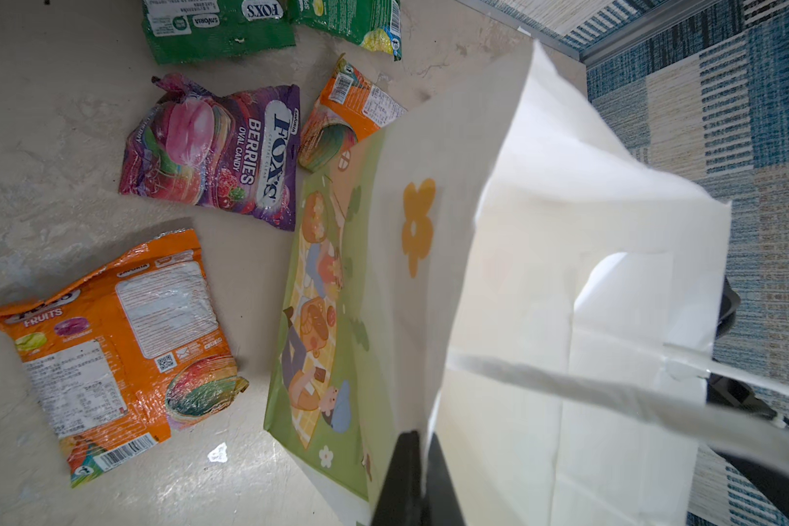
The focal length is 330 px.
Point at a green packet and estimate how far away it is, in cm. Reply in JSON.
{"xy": [204, 20], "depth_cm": 29.2}
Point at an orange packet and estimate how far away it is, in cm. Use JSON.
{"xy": [123, 346], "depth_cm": 25.0}
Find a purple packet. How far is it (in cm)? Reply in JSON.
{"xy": [210, 149], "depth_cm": 27.1}
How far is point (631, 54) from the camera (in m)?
0.684
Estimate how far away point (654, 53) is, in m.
0.652
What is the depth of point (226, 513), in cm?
31.5
